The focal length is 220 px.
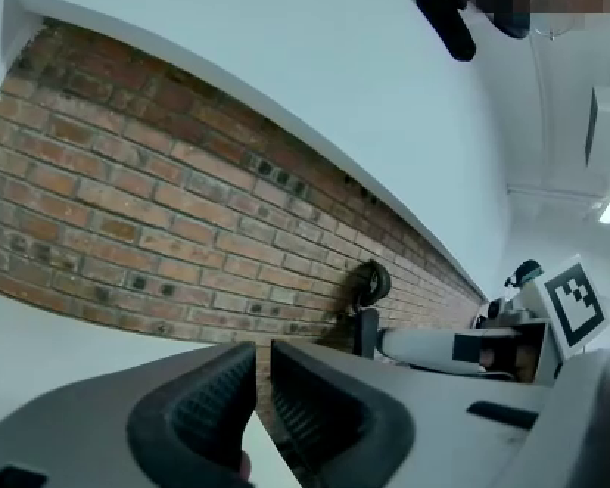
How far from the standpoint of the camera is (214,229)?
0.585 metres

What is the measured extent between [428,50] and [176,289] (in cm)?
134.9

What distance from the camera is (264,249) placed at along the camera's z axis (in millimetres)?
701

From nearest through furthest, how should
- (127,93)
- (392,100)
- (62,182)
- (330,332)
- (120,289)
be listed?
(62,182) < (127,93) < (120,289) < (392,100) < (330,332)

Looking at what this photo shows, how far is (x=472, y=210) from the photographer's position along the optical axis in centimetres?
144.2

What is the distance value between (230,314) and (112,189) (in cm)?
50.3

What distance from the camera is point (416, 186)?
0.886m

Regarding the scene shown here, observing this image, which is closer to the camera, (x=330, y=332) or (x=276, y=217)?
(x=276, y=217)

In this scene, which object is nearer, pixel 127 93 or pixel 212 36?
pixel 212 36

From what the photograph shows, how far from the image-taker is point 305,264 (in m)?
0.821

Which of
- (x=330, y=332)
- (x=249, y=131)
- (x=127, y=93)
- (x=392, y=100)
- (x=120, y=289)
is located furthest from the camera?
(x=330, y=332)

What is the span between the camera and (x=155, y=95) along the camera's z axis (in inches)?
16.04

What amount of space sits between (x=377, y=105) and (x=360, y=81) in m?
0.101

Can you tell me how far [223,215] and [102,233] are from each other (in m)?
0.324

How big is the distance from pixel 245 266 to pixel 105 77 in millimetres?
652

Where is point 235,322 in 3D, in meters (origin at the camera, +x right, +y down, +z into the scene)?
(-0.224, 0.261, 0.690)

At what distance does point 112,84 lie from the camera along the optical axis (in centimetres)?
33.6

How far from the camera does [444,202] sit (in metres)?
1.100

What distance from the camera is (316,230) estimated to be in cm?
81.6

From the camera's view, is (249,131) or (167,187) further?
(249,131)

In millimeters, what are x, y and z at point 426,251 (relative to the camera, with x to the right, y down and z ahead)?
(822, 54, 1461)

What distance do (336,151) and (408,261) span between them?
959mm

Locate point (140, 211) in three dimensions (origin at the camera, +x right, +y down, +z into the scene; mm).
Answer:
(-403, -79, 455)
